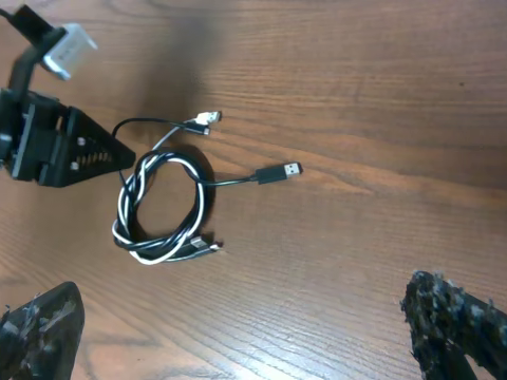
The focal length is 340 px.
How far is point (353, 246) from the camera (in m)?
0.28
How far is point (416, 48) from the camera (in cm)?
30.3
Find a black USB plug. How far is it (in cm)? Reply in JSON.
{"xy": [276, 173], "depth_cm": 32.6}
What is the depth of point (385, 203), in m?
0.28
